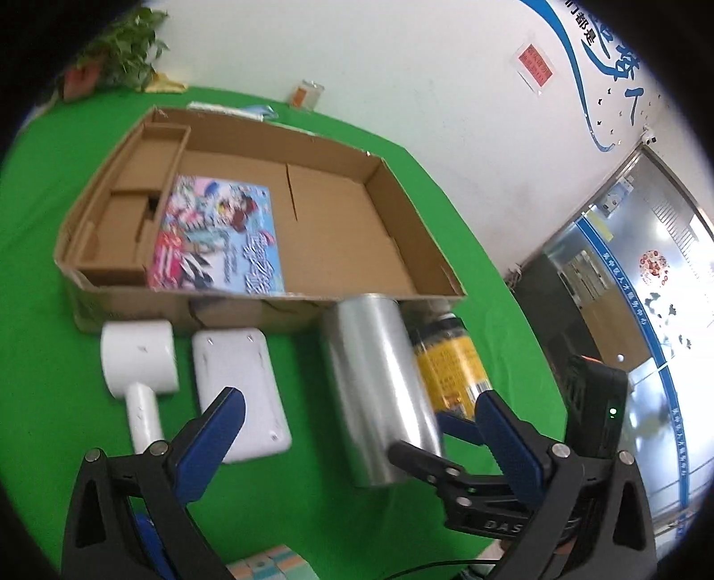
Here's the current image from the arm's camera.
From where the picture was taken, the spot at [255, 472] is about 7.2 inches away.
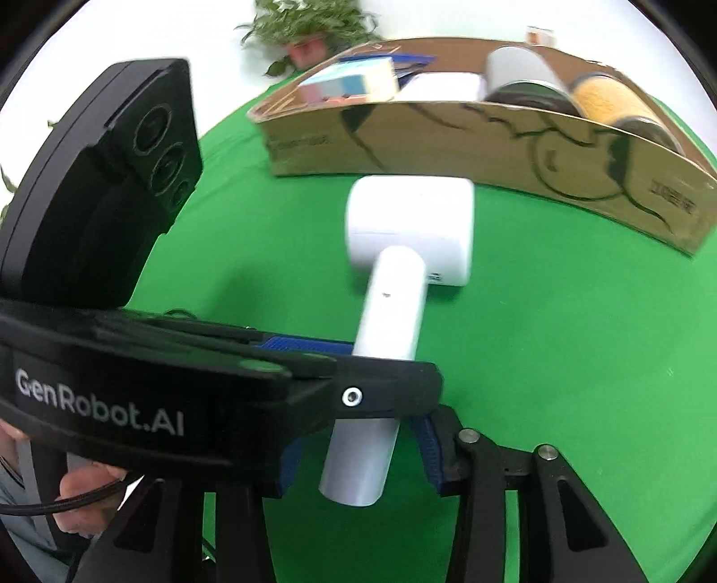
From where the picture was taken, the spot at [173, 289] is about 10.4 inches away.
